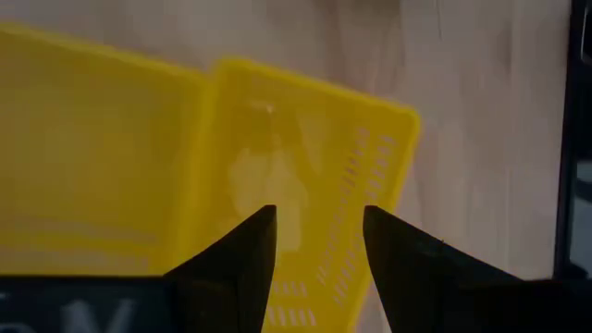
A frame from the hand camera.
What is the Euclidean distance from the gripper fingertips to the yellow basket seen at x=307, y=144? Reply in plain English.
The distance from the fingertips to the yellow basket seen at x=307, y=144 is 105 millimetres.

